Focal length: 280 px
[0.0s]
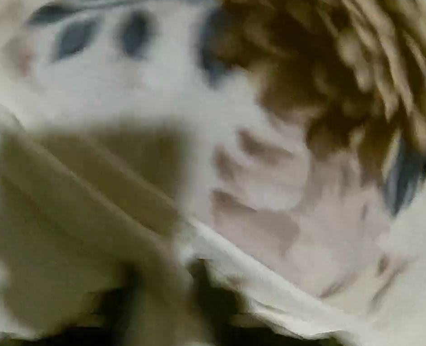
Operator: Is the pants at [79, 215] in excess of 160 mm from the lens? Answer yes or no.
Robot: no
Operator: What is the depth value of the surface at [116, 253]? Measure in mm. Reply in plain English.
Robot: From the viewpoint of this photo, the surface at [116, 253] is 114 mm away.
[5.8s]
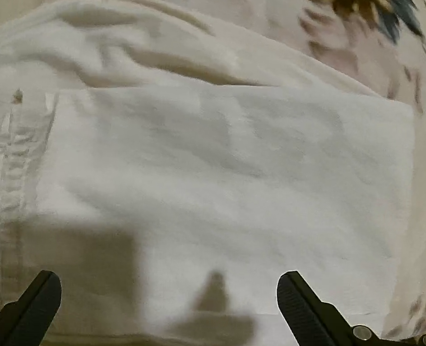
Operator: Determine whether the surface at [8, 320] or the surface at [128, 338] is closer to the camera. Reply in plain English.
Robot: When the surface at [8, 320] and the surface at [128, 338] are compared by distance to the camera, the closer is the surface at [8, 320].
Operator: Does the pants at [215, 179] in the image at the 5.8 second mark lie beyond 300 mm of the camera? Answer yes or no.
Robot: no
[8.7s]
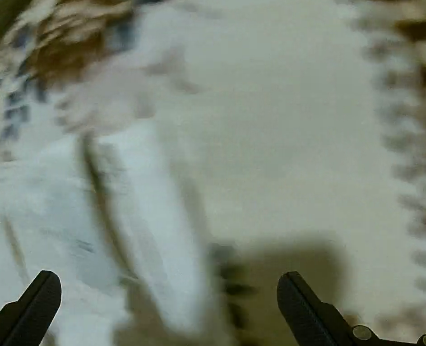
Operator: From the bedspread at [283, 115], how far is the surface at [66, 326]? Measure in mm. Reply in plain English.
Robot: The vector from the bedspread at [283, 115] to the surface at [66, 326] has a length of 237 mm.
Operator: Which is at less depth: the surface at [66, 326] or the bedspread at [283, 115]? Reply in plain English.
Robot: Depth-wise, of the surface at [66, 326] and the bedspread at [283, 115], the nearer is the bedspread at [283, 115].
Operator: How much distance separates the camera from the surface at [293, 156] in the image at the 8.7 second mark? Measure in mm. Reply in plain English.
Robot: The surface at [293, 156] in the image at the 8.7 second mark sits 131 mm from the camera.
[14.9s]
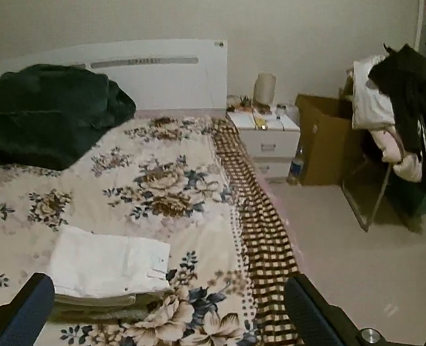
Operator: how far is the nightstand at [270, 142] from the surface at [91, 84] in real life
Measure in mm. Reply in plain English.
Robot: A string stretched from the surface at [91, 84] to the nightstand at [270, 142] would measure 1067 mm.
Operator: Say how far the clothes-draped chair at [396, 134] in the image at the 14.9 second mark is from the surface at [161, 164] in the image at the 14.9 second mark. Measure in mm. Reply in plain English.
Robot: The distance separating the clothes-draped chair at [396, 134] in the image at the 14.9 second mark and the surface at [161, 164] in the image at the 14.9 second mark is roughly 1254 mm.
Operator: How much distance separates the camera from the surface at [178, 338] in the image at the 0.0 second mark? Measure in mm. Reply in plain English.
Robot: The depth of the surface at [178, 338] in the image at the 0.0 second mark is 116 mm.
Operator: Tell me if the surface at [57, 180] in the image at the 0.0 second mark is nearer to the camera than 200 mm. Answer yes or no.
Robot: yes
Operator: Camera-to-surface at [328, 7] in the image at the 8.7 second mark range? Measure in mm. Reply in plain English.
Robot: The camera sees the surface at [328, 7] in the image at the 8.7 second mark at a depth of 120 mm.
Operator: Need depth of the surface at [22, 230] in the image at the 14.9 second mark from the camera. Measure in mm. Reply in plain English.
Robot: From where the picture was taken, the surface at [22, 230] in the image at the 14.9 second mark is about 751 mm away.
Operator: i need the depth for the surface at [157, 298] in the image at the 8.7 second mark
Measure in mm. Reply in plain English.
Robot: The surface at [157, 298] in the image at the 8.7 second mark sits 160 mm from the camera.
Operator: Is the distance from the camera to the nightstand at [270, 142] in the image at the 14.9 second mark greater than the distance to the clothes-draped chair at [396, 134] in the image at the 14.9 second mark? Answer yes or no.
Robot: yes
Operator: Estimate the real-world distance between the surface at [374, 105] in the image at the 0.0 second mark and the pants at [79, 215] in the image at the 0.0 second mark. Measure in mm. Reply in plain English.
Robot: A string stretched from the surface at [374, 105] in the image at the 0.0 second mark to the pants at [79, 215] in the image at the 0.0 second mark would measure 149 mm.
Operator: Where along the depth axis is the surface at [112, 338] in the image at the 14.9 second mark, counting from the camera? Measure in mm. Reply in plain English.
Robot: The z-distance from the camera to the surface at [112, 338] in the image at the 14.9 second mark is 541 mm.
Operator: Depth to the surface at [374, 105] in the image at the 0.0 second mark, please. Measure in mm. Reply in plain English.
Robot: The range from the camera to the surface at [374, 105] in the image at the 0.0 second mark is 118 mm.
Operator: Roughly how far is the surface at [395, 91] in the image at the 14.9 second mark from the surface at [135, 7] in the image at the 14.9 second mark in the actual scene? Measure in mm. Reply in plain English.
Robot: The distance separating the surface at [395, 91] in the image at the 14.9 second mark and the surface at [135, 7] in the image at the 14.9 second mark is roughly 1524 mm.
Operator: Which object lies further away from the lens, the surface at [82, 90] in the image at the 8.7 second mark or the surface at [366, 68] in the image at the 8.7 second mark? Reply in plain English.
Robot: Given the surface at [82, 90] in the image at the 8.7 second mark and the surface at [366, 68] in the image at the 8.7 second mark, the farther one from the lens is the surface at [82, 90] in the image at the 8.7 second mark.
